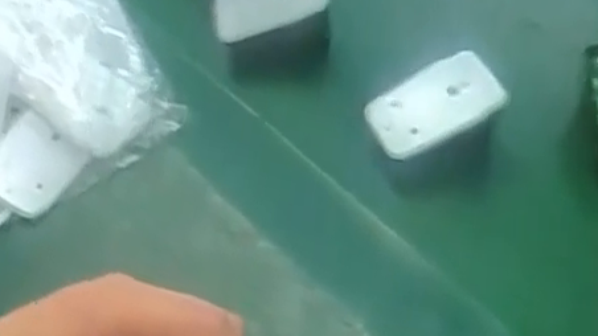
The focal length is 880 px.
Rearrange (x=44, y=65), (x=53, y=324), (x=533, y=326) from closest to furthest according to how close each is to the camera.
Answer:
(x=53, y=324), (x=533, y=326), (x=44, y=65)

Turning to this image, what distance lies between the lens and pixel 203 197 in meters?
0.447

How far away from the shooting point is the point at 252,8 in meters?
0.501

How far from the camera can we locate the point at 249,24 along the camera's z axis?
506mm

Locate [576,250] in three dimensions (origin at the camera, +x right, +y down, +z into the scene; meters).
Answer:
(0.135, 0.040, 0.432)

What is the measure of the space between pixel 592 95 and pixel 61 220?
0.281 metres

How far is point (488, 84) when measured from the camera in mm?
438

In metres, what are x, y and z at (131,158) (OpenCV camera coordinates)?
(-0.088, -0.005, 0.458)

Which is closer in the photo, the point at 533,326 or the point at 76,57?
the point at 533,326

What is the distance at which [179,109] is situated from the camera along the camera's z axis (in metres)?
0.465

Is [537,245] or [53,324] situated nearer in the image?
[53,324]

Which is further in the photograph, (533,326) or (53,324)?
(533,326)

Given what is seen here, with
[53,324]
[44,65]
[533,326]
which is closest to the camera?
[53,324]

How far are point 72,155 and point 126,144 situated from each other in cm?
2.8

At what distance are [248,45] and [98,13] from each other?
0.088m

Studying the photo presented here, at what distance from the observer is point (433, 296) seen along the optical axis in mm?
418

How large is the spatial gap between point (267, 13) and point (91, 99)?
0.369ft

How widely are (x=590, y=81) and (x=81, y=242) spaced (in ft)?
0.903

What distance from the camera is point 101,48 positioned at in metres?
0.472

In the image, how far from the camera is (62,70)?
0.459 metres

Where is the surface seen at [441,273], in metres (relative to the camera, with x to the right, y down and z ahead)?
(0.069, 0.051, 0.428)

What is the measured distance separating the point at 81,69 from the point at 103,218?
8.4 cm

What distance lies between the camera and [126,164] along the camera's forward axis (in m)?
0.455
